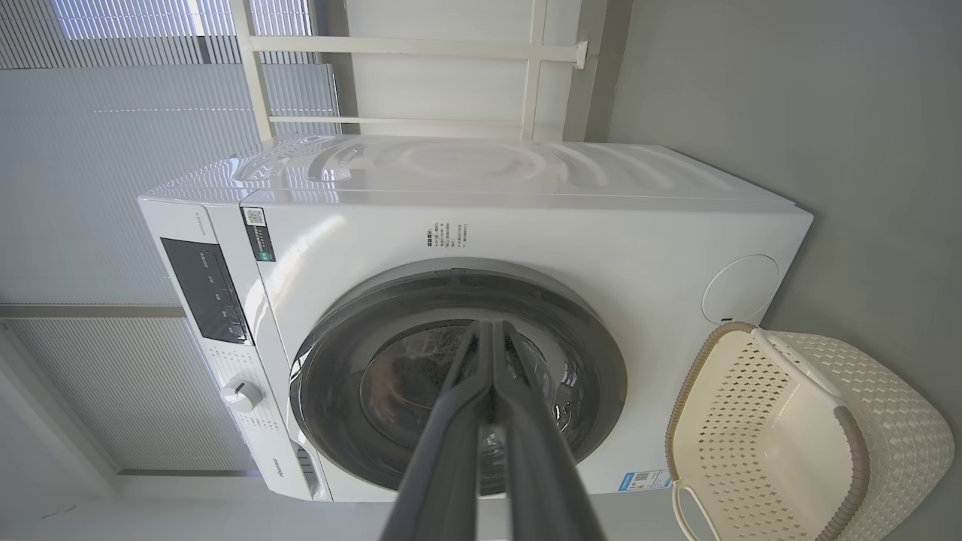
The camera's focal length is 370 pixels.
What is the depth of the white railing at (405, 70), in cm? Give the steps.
Real size ≈ 82.4 cm
Endpoints: (244, 70), (539, 70)
Size in pixels = 539 - 244 = 295 px
Distance = focal length * real size / size in pixels = 370 * 82.4 / 295 = 103.3 cm
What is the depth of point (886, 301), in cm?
36.5
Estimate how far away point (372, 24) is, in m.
1.01
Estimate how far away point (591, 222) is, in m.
0.41
